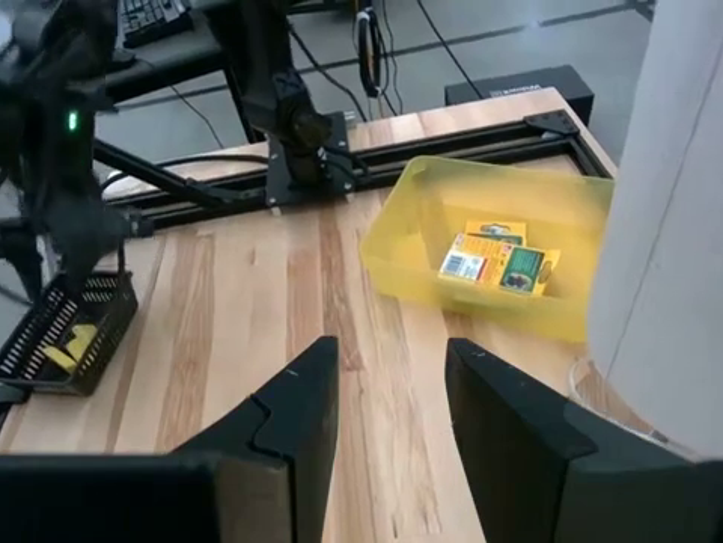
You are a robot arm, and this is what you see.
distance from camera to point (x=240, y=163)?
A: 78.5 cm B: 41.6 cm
A

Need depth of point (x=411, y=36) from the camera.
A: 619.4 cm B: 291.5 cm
B

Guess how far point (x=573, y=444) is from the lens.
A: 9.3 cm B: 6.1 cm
B

